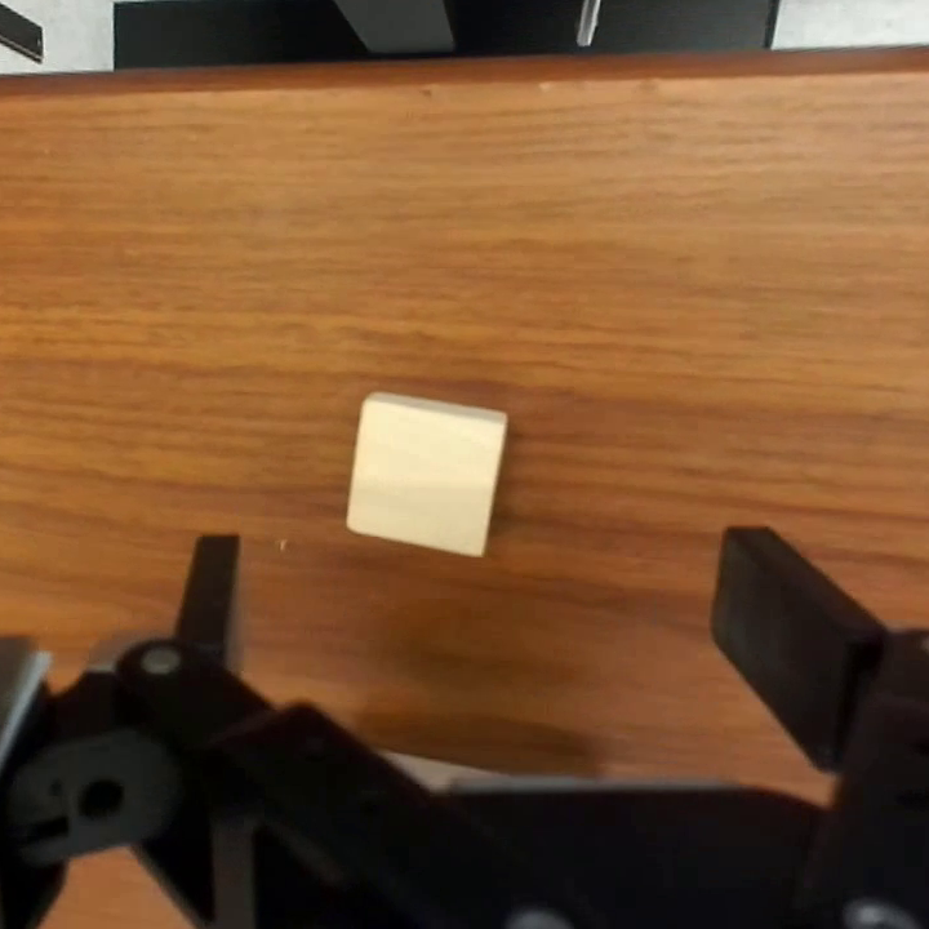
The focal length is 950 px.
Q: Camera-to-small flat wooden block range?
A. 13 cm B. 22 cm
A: B
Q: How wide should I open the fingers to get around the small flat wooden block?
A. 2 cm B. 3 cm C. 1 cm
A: B
